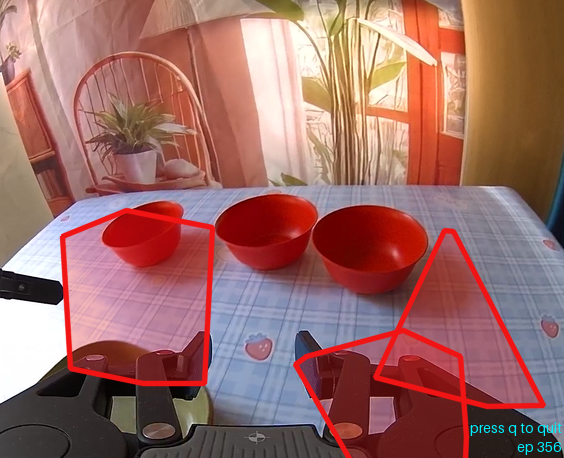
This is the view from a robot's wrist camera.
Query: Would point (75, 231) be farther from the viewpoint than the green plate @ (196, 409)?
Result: yes
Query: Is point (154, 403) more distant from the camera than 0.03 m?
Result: yes
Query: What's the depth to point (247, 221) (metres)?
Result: 0.405 m
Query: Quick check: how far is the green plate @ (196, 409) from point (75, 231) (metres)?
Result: 0.468 m
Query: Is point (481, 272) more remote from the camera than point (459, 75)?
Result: no
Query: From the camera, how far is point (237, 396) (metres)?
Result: 0.232 m
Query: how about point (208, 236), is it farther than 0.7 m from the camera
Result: no
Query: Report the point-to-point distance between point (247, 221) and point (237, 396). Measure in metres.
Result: 0.226 m
